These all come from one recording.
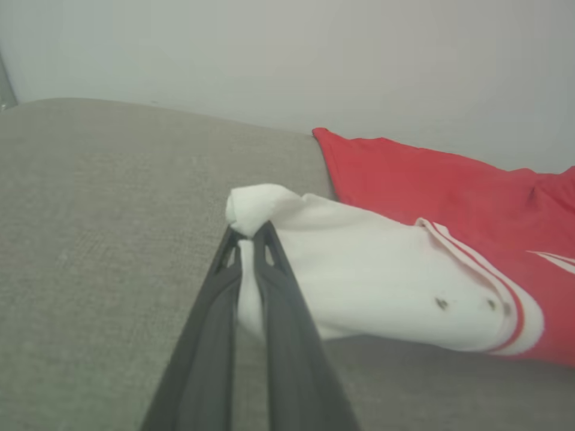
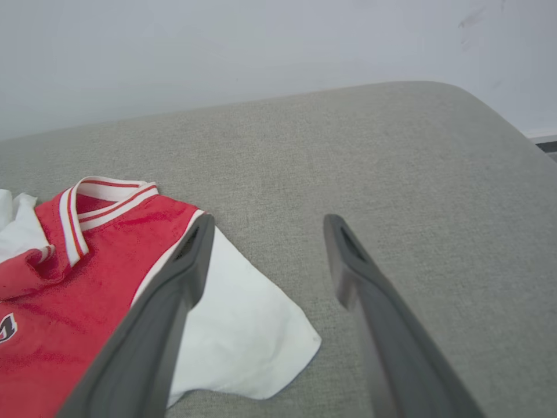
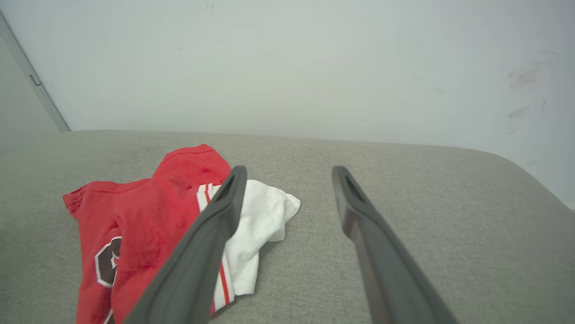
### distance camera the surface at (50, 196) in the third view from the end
approximately 20.3 cm

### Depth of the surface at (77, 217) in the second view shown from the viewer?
approximately 22.8 cm

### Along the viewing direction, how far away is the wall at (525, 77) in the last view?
approximately 46.9 cm

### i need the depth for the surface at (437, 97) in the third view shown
approximately 52.3 cm

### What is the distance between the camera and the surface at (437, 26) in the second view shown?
approximately 50.9 cm

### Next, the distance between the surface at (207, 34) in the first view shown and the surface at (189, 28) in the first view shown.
approximately 2.8 cm

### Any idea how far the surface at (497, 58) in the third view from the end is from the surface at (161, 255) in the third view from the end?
approximately 57.6 cm

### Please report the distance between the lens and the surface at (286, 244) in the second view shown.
approximately 22.7 cm

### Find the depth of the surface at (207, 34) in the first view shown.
approximately 45.0 cm

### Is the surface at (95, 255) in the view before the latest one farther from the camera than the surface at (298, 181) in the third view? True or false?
false

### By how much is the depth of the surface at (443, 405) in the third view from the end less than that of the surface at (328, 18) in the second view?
32.3 cm

